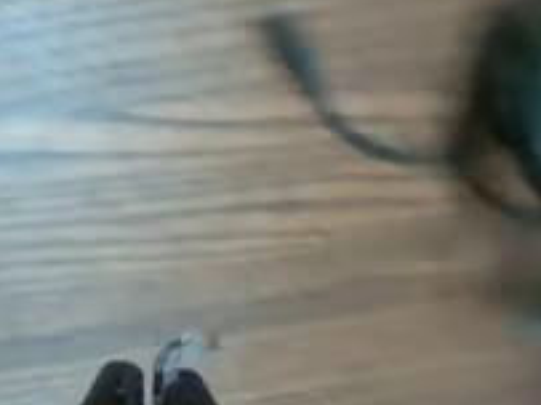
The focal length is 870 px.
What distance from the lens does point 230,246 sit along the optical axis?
1.038ft

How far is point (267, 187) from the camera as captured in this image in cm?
32.2

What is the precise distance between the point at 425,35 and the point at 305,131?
0.216 feet

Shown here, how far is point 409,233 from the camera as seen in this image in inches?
13.79

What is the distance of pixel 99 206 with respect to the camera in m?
0.29

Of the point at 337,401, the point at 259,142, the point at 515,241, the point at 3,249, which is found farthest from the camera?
the point at 515,241

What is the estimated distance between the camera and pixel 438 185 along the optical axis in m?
0.35

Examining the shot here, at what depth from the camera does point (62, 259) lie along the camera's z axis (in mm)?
289

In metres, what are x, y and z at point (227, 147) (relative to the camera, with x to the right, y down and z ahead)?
(-0.016, -0.020, 0.314)

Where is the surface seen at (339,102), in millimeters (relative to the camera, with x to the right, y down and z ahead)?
(25, -38, 333)

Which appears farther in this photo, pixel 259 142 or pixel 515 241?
pixel 515 241

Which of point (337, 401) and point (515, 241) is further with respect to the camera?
point (515, 241)

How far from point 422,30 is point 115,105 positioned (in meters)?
0.13

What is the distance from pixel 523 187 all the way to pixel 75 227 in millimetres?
189

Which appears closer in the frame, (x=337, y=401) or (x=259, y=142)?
(x=259, y=142)

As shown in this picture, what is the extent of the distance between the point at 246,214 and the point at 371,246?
2.14 inches

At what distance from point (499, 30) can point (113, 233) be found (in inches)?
7.16

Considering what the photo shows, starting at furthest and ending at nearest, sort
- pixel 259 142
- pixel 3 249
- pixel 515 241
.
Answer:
pixel 515 241 → pixel 259 142 → pixel 3 249

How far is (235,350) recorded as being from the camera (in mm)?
320

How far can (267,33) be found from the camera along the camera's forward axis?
31.7 cm

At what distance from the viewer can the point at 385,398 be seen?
0.35 m

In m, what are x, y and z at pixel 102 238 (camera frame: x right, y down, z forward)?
(-0.058, 0.012, 0.295)

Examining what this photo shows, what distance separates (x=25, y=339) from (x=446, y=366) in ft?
0.55
